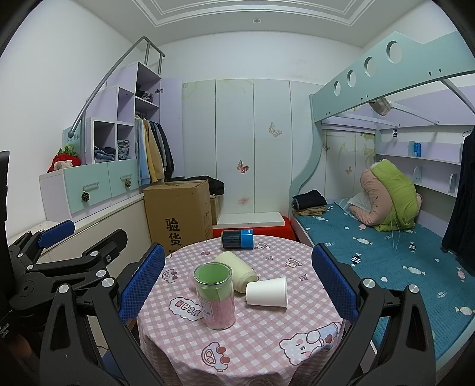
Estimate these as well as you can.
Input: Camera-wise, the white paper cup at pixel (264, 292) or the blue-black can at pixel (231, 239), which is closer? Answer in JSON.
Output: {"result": "white paper cup"}
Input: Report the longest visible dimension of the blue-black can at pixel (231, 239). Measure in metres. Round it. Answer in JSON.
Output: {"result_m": 0.11}
